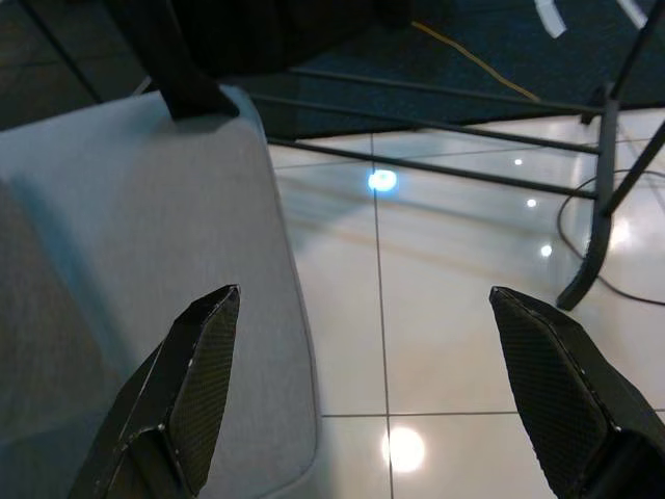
Is the spot at pixel [219, 382] more in the foreground than the spot at pixel [541, 279]?
Options: No | Yes
Yes
What margin of depth does the spot at pixel [426, 229] have over the spot at pixel [354, 369]?
Options: 15.5 cm | 7.5 cm | 22.3 cm | 10.7 cm
15.5 cm
how far away is the spot at pixel [219, 382] from the spot at pixel [290, 456]
Options: 14.5 cm | 7.1 cm | 29.6 cm
29.6 cm
the depth at the spot at pixel [660, 289]?
Options: 40.9 cm | 143.4 cm | 76.6 cm | 21.9 cm
76.6 cm
Tell me the distance between the camera and the spot at pixel [290, 456].
Options: 34.9 cm | 9.7 cm | 18.4 cm
34.9 cm
Find the distance between the spot at pixel [567, 124] and the camera.
Options: 597.9 cm | 334.3 cm | 104.5 cm | 186.9 cm
104.5 cm
